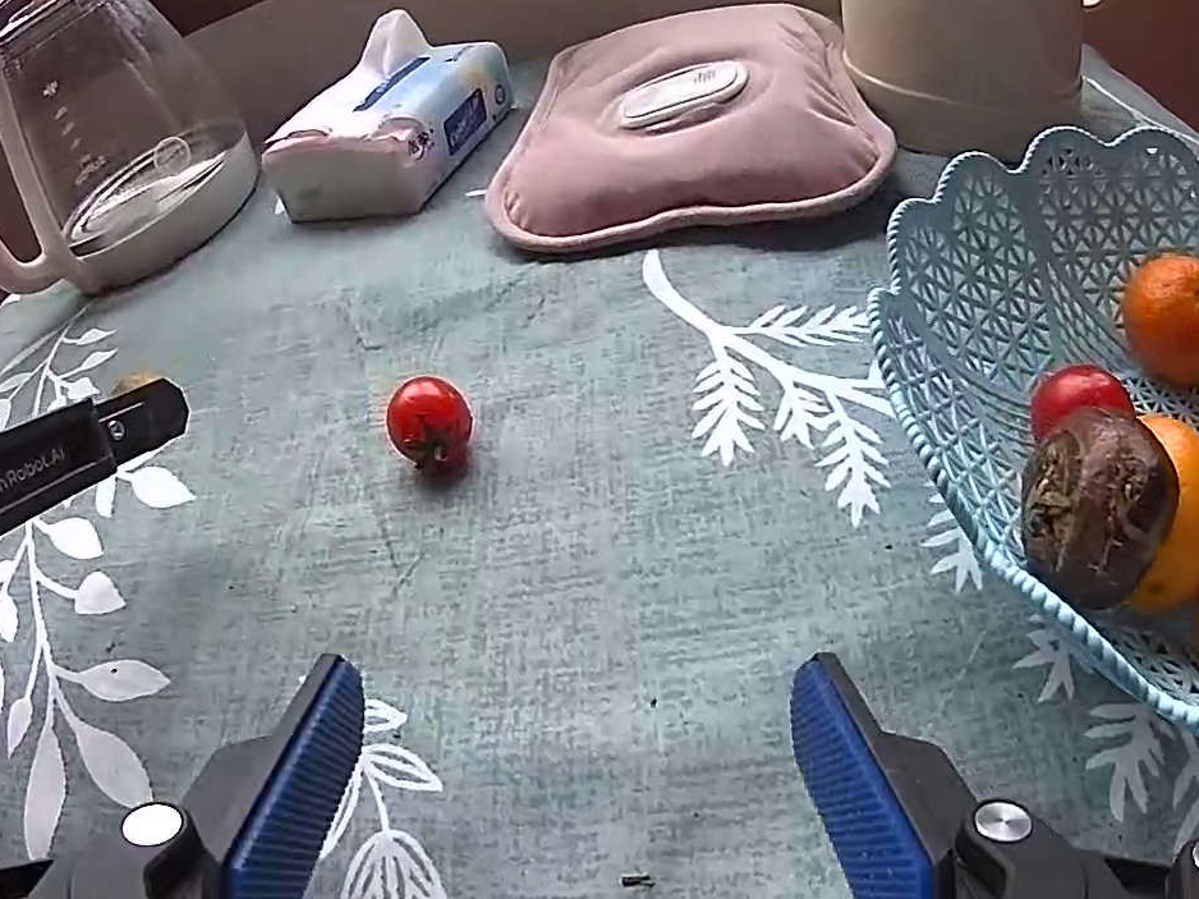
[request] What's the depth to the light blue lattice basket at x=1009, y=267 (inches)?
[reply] It's 8.0 inches away.
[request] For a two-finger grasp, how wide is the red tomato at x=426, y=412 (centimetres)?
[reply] My estimate is 2.6 centimetres.
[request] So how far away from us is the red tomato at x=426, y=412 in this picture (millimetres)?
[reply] It's about 229 millimetres away.
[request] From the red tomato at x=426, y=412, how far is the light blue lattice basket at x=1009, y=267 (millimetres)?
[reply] roughly 180 millimetres
